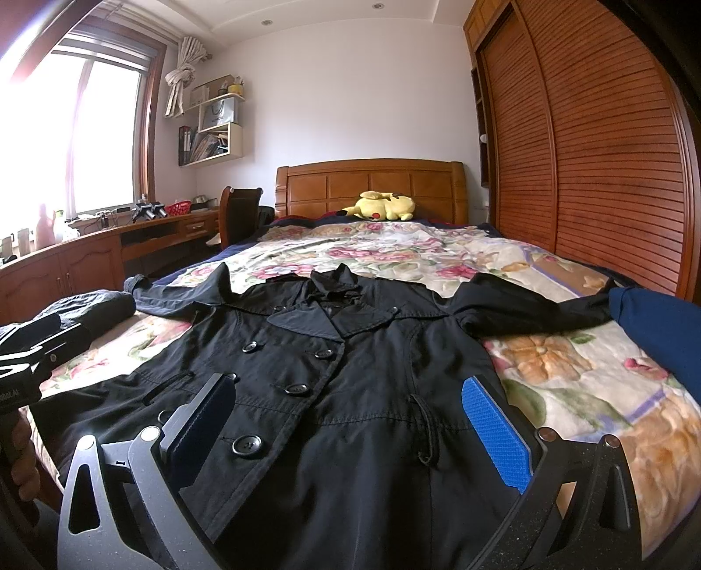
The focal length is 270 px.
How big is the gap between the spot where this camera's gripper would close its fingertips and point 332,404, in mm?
121

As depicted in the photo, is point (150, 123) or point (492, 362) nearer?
point (492, 362)

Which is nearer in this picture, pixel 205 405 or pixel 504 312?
pixel 205 405

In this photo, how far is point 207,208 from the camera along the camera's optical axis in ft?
6.640

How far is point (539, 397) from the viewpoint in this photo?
8.76 inches

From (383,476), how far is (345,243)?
113.5cm

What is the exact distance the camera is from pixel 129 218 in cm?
130.0

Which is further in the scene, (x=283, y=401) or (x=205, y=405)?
(x=283, y=401)

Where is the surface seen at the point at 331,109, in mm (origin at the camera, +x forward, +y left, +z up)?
(1741, 119, 1423)

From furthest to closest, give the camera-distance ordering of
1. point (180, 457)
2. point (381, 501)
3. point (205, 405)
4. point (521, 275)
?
point (521, 275)
point (381, 501)
point (205, 405)
point (180, 457)

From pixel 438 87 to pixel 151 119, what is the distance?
2184 mm

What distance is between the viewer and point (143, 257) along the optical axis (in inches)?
48.21

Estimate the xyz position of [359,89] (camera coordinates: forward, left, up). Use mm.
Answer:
(1660, -94, 1580)

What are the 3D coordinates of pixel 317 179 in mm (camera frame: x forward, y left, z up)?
(1857, 214, 842)

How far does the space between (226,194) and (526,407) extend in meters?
1.431

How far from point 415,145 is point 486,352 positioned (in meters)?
1.898

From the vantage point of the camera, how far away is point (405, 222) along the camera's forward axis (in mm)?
1572

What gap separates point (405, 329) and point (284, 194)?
1.805 meters

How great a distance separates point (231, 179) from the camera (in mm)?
2006

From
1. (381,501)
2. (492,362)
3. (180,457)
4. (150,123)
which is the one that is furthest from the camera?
(150,123)

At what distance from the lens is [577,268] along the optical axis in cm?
52.8

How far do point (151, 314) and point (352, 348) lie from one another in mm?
468

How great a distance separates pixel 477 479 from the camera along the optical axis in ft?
0.460

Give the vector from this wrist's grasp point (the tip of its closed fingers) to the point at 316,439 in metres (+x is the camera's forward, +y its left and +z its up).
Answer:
(0.059, 0.024, -0.071)

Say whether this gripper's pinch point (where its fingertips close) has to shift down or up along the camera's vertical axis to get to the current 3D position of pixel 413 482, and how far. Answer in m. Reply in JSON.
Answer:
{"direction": "down", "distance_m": 0.084}

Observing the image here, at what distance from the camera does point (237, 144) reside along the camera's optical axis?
181.6 centimetres

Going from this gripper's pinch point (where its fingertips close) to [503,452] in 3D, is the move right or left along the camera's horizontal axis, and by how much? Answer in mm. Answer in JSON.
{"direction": "right", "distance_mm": 50}
